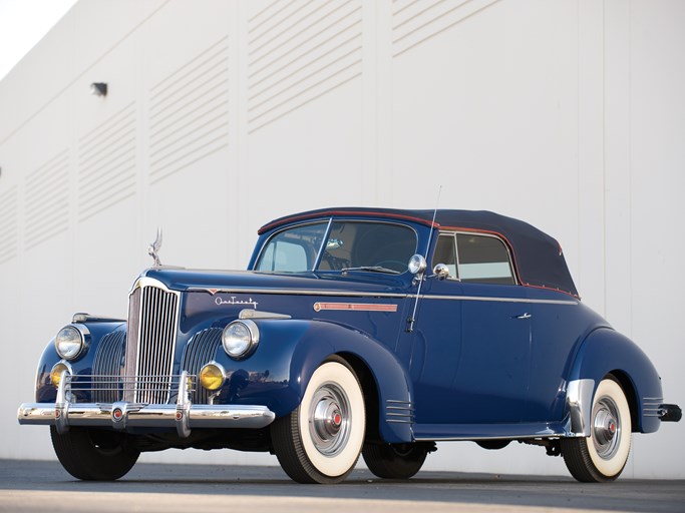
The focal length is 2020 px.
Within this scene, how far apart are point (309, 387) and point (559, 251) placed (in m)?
5.01

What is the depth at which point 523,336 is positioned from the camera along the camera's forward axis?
14427 mm

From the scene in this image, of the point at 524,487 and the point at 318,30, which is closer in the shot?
the point at 524,487

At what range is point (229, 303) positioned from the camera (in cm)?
1252

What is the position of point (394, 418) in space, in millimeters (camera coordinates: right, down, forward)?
(320, 993, 12383)

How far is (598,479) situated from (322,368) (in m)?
3.93

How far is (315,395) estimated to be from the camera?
11719 mm

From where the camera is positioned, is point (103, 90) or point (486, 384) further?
point (103, 90)

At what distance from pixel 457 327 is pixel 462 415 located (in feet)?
1.97

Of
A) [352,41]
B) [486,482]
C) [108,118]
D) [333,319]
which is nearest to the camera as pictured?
[333,319]

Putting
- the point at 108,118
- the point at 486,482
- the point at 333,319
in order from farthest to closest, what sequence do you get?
the point at 108,118
the point at 486,482
the point at 333,319

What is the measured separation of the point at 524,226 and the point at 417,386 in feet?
9.44

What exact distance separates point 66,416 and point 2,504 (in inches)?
148

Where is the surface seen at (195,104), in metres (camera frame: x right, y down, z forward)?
(-2.40, -2.47, 32.86)

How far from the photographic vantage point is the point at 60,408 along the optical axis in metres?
12.7

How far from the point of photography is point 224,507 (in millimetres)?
8516

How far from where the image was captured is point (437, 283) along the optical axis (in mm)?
13646

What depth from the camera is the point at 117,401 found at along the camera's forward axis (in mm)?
12578

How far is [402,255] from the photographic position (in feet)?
46.0

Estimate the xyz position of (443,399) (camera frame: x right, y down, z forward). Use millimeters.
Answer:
(676, 953, 13476)

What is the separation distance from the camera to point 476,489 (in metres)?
12.2

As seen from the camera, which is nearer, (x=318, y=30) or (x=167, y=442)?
(x=167, y=442)

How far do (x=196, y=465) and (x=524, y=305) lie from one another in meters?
15.2
